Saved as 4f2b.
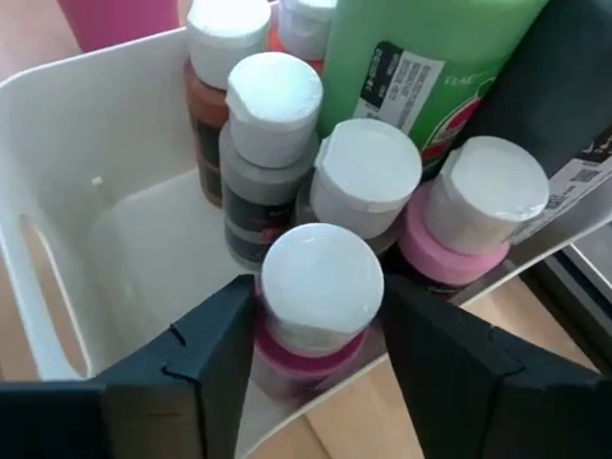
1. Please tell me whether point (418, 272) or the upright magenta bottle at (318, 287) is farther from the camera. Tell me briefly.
Point (418, 272), it's more distant.
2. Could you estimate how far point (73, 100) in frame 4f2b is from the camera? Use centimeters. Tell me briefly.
About 15 centimetres.
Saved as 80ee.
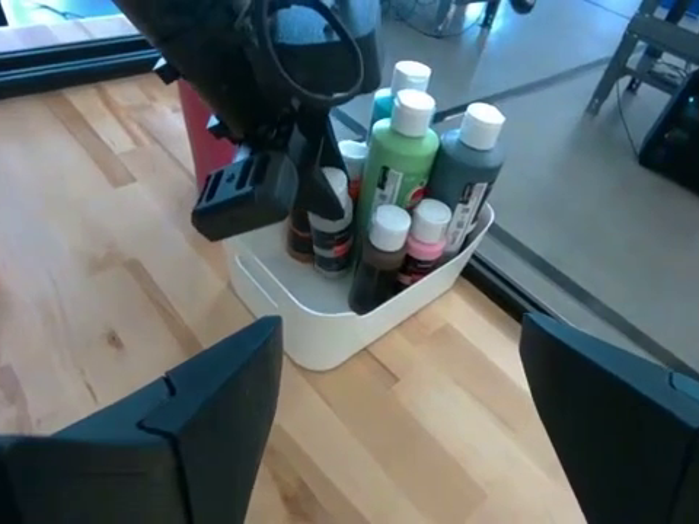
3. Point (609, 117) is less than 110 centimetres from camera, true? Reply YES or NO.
NO
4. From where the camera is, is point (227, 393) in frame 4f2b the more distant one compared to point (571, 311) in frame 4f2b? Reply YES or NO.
NO
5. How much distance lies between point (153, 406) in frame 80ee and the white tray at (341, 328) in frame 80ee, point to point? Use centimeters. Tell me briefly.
It's about 25 centimetres.
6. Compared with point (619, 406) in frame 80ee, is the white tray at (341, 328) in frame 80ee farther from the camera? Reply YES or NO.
YES
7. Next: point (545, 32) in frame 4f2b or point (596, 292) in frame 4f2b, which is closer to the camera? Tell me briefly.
Should be point (545, 32) in frame 4f2b.
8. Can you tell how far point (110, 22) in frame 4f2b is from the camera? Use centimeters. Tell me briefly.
I'd estimate 21 centimetres.
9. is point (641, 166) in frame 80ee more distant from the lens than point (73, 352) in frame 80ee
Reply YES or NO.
YES
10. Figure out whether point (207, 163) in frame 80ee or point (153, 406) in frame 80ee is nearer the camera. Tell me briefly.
Point (153, 406) in frame 80ee.
